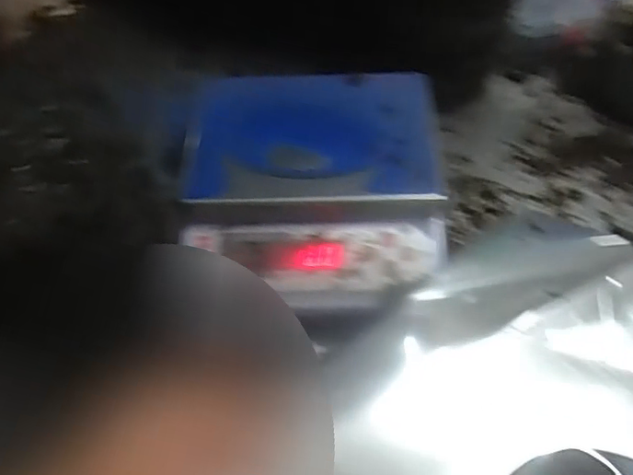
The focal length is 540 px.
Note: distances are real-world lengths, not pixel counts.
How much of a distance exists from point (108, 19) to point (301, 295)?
29.58 inches

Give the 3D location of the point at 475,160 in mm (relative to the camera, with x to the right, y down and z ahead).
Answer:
(215, -104, 730)

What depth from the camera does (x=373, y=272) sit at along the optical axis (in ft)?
1.845

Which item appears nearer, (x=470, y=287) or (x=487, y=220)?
(x=470, y=287)

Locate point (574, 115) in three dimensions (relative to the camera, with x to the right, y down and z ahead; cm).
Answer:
(36.6, -17.3, 76.5)

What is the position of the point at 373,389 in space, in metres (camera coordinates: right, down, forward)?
(0.056, 0.152, 0.541)

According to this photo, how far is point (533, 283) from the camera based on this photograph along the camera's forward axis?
56.2 centimetres

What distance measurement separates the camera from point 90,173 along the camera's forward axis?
17.18 inches

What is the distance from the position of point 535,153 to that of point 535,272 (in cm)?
22.7

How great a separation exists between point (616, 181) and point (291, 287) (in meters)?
0.453

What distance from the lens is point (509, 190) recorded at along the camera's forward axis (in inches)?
27.45

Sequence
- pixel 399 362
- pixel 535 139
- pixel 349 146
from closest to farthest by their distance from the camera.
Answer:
1. pixel 399 362
2. pixel 349 146
3. pixel 535 139

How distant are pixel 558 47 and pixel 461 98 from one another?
0.183m

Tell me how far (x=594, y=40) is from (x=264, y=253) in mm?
604

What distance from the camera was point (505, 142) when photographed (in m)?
0.750

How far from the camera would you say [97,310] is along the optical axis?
0.443 metres

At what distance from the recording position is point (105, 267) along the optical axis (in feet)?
1.476

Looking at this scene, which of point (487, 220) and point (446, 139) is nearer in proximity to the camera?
point (487, 220)

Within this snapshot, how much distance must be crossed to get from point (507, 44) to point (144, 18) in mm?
669

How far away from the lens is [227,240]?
0.577m

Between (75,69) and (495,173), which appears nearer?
(495,173)

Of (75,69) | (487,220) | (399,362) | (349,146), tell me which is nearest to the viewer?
(399,362)

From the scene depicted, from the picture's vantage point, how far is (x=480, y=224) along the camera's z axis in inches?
26.18
